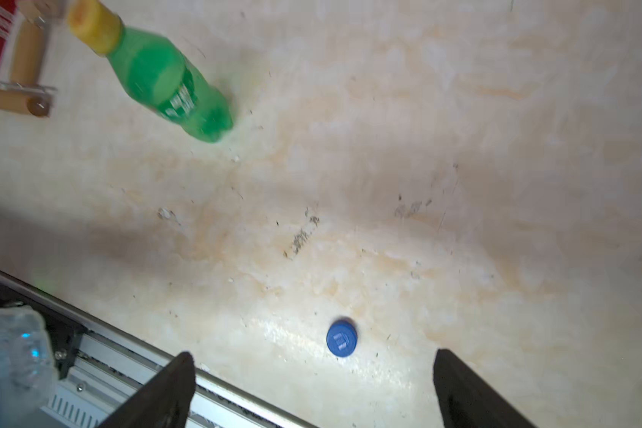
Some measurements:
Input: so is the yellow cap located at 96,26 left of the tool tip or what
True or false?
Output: True.
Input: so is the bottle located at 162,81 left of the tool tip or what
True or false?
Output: True.
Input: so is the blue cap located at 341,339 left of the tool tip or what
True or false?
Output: False.
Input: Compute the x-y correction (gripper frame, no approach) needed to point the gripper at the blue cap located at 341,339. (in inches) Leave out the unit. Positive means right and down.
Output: [1.0, 5.0]
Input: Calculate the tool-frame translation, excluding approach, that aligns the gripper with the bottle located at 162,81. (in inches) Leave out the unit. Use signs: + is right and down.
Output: [-5.6, -3.6]
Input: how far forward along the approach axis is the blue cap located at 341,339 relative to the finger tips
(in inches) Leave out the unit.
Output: 4.8
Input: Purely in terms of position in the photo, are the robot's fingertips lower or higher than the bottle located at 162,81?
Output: Lower.
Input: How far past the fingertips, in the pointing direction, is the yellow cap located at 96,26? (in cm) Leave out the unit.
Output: 16.3
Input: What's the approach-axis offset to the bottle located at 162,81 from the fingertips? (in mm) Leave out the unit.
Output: 200
